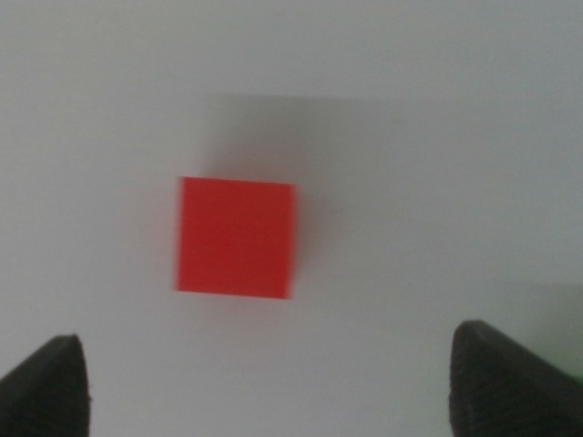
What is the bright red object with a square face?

It looks like a plain red cube or block.

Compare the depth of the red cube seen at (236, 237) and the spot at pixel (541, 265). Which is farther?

spot at pixel (541, 265)

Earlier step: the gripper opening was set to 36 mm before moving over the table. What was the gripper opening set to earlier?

The gripper opening was set to 36 mm.

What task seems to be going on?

The gripper seems to be lining up to pick up a red block from a pale surface.

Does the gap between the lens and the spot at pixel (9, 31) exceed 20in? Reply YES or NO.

NO.

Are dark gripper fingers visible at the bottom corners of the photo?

Yes, a dark rounded finger shows in each bottom corner.

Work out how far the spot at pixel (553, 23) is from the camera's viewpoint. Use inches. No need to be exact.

12

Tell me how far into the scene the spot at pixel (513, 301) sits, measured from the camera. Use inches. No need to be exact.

12

